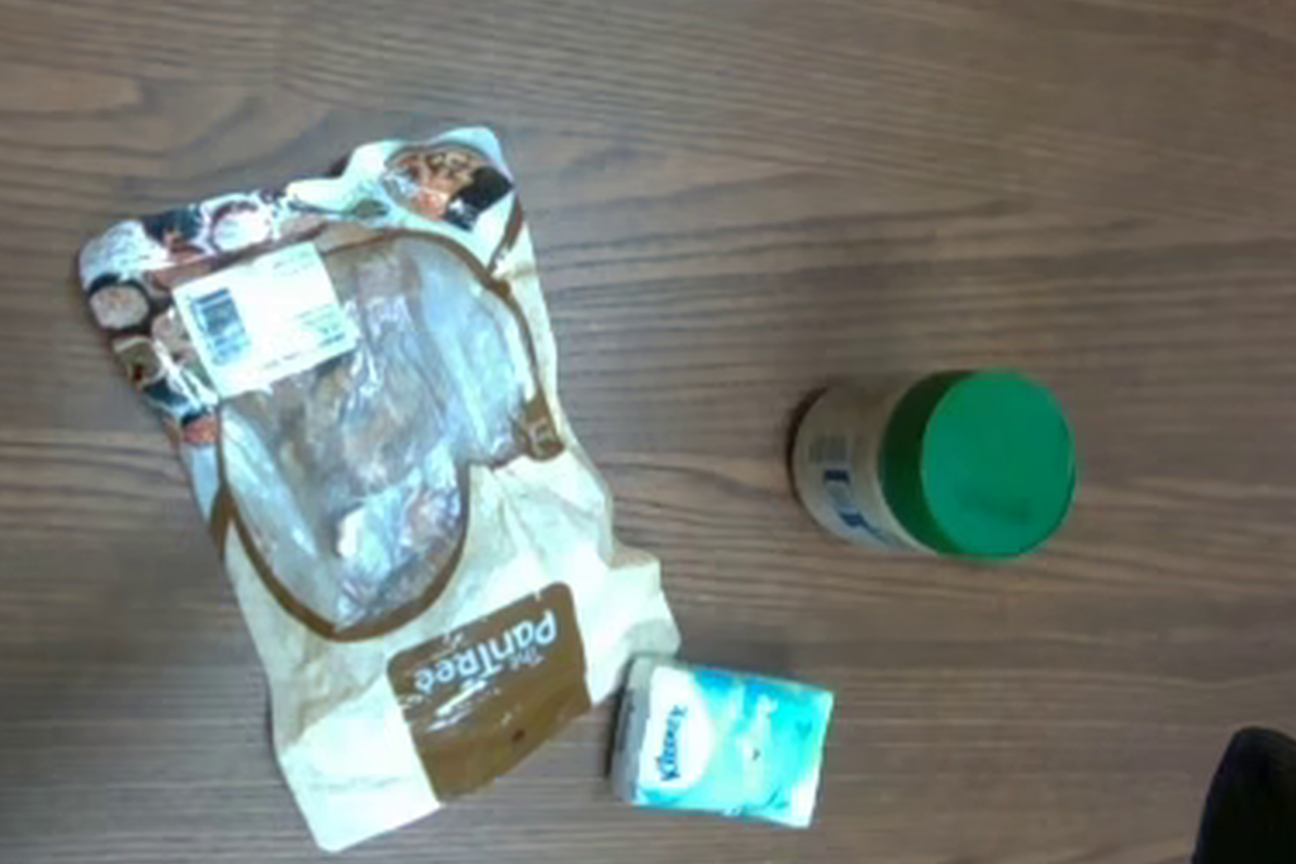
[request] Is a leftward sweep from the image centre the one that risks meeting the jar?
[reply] no
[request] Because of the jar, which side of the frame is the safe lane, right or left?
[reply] left
